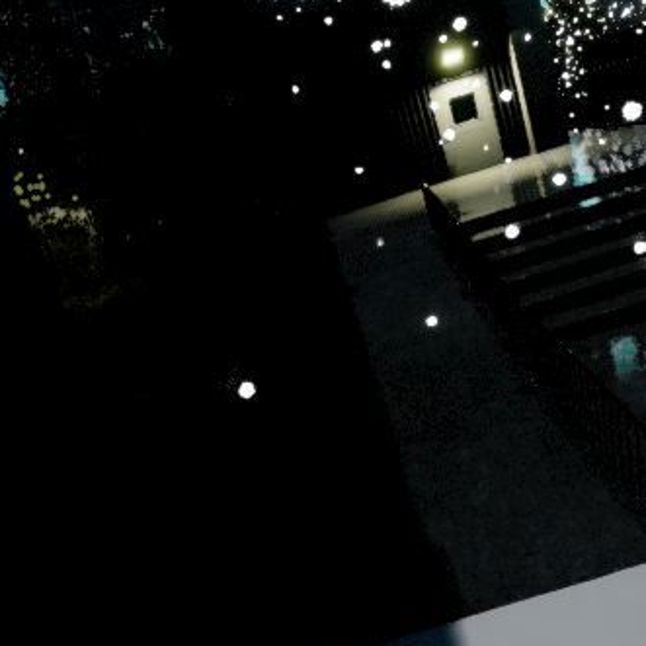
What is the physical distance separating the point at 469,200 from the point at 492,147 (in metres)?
4.93

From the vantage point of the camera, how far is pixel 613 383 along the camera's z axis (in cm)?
682

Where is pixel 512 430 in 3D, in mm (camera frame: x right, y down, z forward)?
(1799, 983, 5868)

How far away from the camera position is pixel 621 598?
4.09 metres

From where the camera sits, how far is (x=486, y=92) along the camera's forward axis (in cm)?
1595

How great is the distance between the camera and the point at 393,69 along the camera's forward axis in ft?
51.5

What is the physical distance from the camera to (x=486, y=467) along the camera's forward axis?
18.3 feet

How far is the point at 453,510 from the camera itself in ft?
17.4

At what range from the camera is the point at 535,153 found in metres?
16.2

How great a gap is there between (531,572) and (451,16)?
14.6 m

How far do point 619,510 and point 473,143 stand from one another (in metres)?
13.2

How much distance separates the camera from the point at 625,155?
11666 mm

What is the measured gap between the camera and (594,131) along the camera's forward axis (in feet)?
56.0

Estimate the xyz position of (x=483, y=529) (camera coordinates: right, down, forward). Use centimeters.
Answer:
(130, 163, 504)

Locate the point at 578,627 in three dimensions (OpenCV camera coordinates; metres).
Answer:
(1.63, 1.90, 3.99)
